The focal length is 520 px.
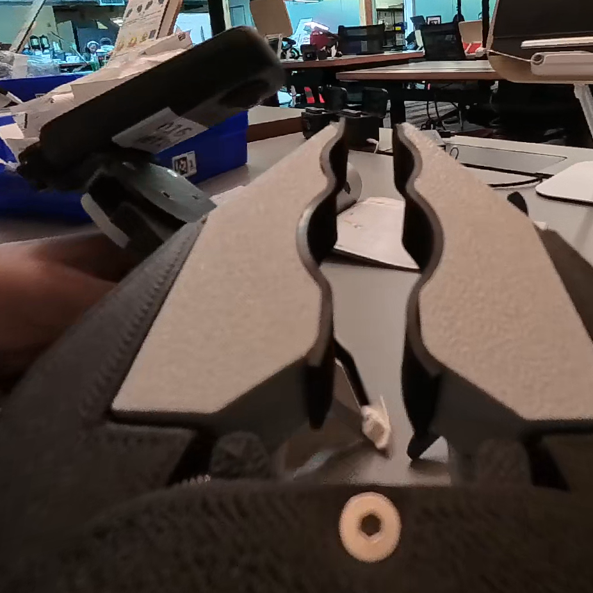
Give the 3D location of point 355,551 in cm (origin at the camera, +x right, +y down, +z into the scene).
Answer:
(0.6, 2.3, 5.6)

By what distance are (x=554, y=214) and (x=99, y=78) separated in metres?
0.483

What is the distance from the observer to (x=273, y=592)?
0.178 feet

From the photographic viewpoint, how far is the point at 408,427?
24.5 cm

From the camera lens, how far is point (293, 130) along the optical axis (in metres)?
0.997

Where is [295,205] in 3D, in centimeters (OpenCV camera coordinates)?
(0.0, -1.8, 9.9)

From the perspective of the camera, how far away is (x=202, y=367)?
0.076m

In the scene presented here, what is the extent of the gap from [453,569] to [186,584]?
0.94 inches

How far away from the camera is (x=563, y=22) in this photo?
1.340 feet

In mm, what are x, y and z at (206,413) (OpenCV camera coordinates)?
(-10, 13, 71)

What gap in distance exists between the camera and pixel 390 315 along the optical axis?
331mm

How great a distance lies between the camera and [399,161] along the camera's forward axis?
117 millimetres

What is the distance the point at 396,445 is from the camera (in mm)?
238

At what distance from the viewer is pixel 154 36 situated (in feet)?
4.009
